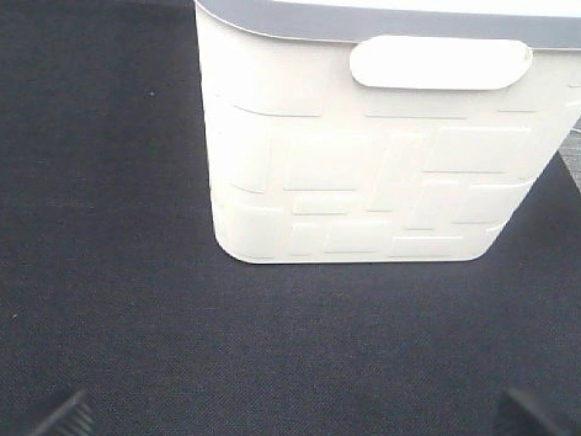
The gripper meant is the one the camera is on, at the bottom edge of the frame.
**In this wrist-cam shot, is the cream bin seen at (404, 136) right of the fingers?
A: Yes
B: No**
A

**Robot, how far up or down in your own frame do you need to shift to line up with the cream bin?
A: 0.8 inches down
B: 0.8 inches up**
B

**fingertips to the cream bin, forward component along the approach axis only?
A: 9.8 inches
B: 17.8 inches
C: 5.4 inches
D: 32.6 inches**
A

